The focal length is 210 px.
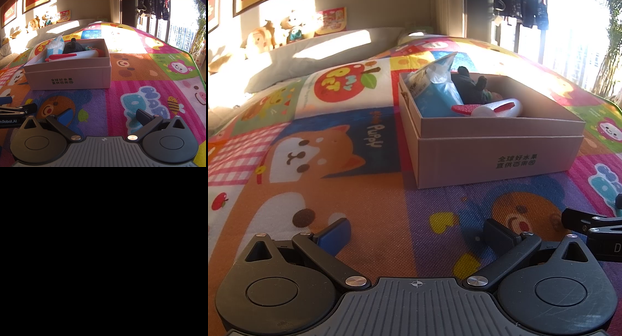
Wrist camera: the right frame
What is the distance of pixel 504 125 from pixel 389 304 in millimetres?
154

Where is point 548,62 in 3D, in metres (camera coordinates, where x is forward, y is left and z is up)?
(2.230, -1.918, 1.534)

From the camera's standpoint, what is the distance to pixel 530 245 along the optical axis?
0.077 metres

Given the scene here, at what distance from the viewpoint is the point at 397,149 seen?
24.2cm

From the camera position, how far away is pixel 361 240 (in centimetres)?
14.3

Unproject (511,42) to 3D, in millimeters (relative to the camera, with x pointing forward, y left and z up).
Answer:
(2837, -1682, 2217)

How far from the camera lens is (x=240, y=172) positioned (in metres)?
0.206

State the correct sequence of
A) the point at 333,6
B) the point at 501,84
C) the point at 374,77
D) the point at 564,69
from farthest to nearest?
the point at 564,69, the point at 333,6, the point at 374,77, the point at 501,84

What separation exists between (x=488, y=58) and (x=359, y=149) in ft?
1.401

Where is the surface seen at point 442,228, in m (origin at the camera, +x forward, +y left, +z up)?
(0.151, -0.021, -0.046)

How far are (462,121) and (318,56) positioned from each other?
138.5 cm

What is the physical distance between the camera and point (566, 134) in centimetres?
17.1

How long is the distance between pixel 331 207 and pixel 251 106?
1.458ft

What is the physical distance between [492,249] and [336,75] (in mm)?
431

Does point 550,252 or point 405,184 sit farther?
point 405,184

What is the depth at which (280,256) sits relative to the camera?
66 millimetres

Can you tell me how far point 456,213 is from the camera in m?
0.163

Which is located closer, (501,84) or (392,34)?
(501,84)

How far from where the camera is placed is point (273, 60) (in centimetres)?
106.0

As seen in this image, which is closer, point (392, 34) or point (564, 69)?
point (392, 34)

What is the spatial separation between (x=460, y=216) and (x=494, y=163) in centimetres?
5.9

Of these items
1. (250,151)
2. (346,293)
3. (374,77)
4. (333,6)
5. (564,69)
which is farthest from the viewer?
(564,69)

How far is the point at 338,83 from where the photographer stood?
376 millimetres
